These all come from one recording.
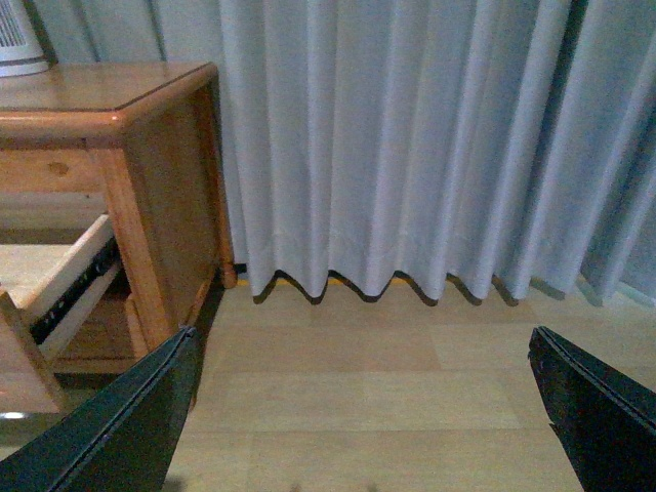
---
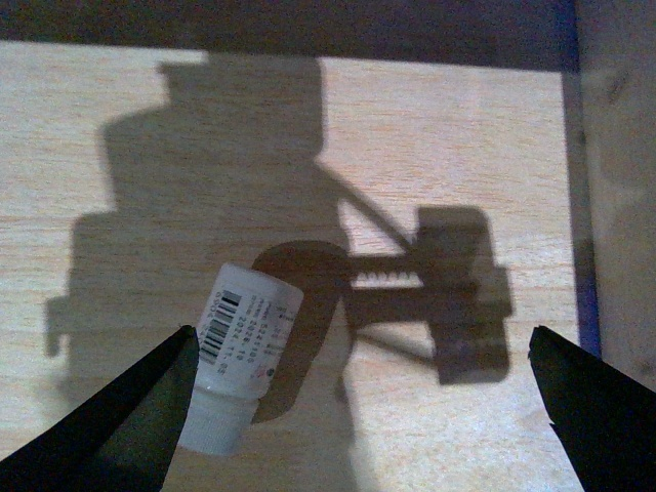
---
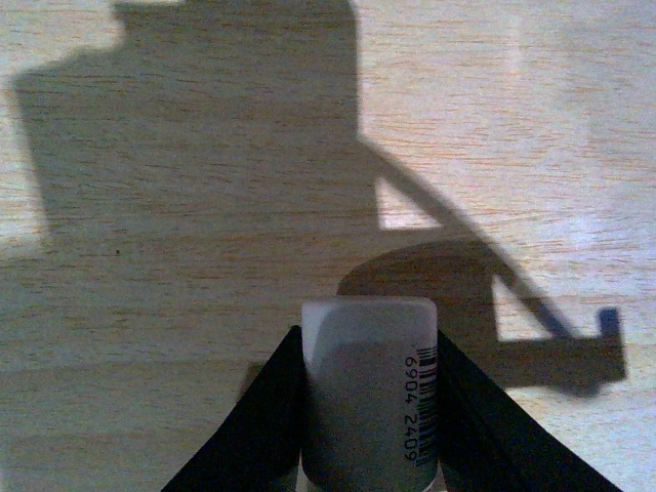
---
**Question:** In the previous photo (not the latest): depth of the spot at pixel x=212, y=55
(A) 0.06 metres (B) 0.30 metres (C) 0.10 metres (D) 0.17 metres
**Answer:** D

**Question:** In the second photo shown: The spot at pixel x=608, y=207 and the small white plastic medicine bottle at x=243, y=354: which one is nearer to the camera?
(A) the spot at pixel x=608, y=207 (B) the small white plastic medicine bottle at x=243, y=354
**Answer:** B

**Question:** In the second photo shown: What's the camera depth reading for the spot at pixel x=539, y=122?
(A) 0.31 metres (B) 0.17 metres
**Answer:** B

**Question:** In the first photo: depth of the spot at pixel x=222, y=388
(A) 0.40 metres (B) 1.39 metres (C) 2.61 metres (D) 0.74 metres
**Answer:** D

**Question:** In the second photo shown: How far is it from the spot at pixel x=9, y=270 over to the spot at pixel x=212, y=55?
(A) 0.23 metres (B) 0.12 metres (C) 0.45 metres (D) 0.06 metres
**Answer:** B

